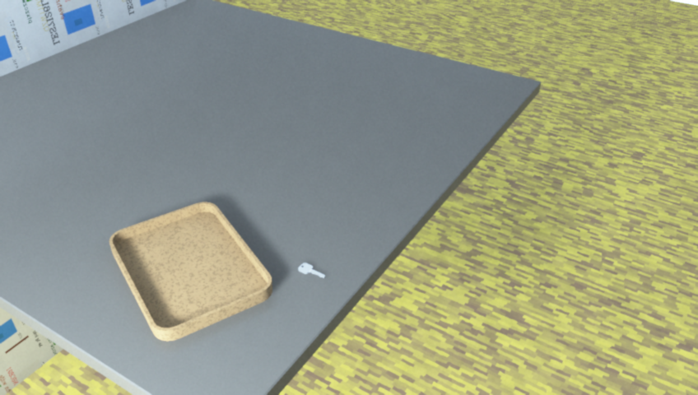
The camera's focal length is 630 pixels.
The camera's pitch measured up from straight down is 53°.
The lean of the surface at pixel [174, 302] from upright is 90°.
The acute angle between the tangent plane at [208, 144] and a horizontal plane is 0°.
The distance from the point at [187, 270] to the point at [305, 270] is 18.2 centimeters.
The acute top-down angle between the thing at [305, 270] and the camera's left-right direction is 33°.
